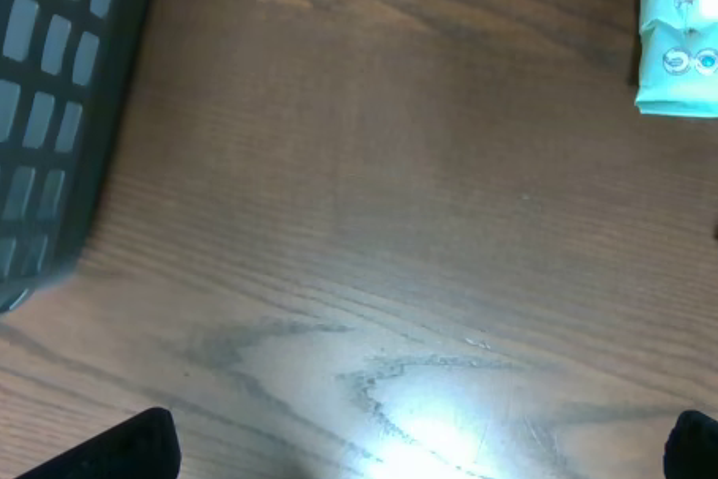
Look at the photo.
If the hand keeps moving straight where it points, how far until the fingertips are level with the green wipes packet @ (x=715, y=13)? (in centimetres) The green wipes packet @ (x=715, y=13): 21.6 cm.
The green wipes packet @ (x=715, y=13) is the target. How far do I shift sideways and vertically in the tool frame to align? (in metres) Shift 0.151 m right and 0.070 m up.
